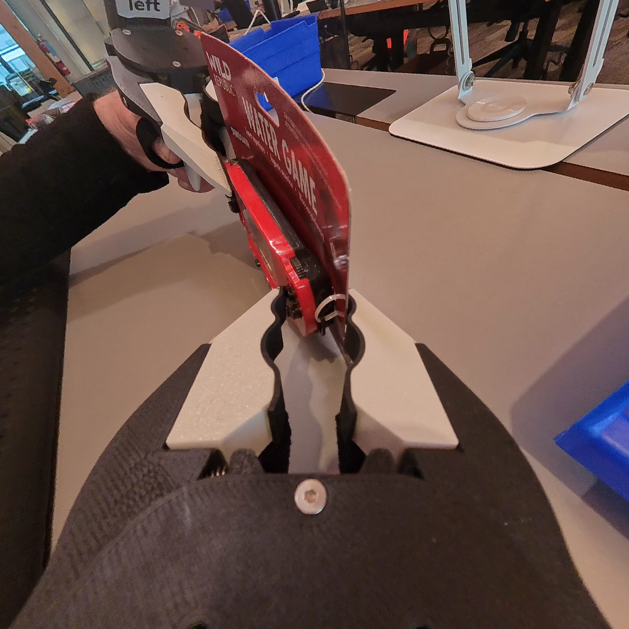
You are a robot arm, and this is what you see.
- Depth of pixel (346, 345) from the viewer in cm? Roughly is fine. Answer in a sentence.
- The z-distance from the camera to pixel (346, 345) is 11 centimeters.
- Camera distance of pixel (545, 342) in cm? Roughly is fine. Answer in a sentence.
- The distance between the lens and pixel (545, 342) is 17 centimeters.
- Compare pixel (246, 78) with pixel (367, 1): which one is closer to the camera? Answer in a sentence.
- Of the two, pixel (246, 78) and pixel (367, 1), the one nearest the camera is pixel (246, 78).
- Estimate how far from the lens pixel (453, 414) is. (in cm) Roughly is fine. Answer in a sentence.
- The estimated depth of pixel (453, 414) from the camera is 7 centimeters.
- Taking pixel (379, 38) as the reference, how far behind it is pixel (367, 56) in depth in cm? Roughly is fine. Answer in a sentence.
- Along the optical axis, pixel (367, 56) is offset behind pixel (379, 38) by 63 centimeters.
